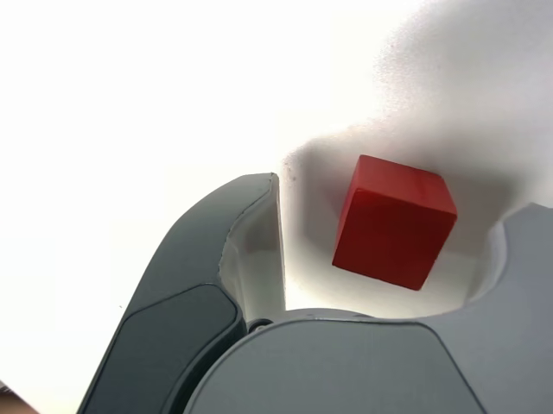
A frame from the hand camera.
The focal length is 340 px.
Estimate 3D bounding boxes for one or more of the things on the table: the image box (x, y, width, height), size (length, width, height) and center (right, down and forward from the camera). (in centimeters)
1. red cube: [333, 155, 124, 135]; [3.9, 3.7, 4.3]; [4.8, 0.3, 14.9] cm

